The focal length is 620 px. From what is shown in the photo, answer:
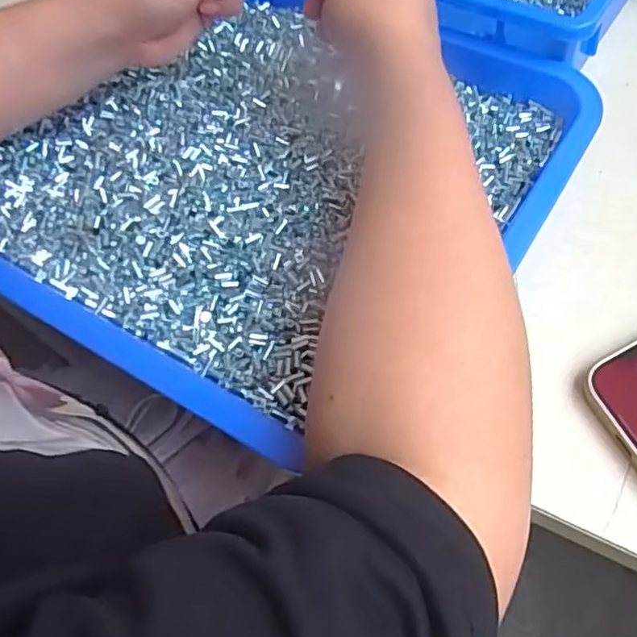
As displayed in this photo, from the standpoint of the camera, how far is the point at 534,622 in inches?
34.98

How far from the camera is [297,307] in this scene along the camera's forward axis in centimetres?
34.3

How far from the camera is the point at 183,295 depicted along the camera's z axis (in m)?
0.355

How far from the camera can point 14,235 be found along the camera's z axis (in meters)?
0.411

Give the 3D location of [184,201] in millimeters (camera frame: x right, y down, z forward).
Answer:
(-73, -69, 371)

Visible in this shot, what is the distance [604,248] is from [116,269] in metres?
0.278

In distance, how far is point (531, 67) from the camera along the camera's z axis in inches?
14.75

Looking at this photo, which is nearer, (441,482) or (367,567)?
(367,567)

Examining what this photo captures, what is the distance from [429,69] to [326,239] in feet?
0.363

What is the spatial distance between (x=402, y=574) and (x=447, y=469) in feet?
0.122

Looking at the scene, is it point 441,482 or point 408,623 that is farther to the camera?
point 441,482

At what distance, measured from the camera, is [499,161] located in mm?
373

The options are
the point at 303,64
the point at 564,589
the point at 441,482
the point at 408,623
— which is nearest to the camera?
the point at 408,623

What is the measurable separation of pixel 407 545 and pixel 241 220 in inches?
9.24

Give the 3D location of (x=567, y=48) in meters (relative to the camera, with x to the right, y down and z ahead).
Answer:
(0.158, -0.173, 0.361)

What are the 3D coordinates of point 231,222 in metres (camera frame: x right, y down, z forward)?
(-0.046, -0.055, 0.362)

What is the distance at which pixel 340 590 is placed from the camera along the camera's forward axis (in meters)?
0.162

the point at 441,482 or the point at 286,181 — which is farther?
the point at 286,181

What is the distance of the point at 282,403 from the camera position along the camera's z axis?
0.317 metres

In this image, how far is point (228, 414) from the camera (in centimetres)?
29.4

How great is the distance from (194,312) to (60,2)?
0.629 ft

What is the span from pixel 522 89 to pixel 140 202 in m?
0.249

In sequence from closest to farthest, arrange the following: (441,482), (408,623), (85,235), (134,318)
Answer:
(408,623), (441,482), (134,318), (85,235)
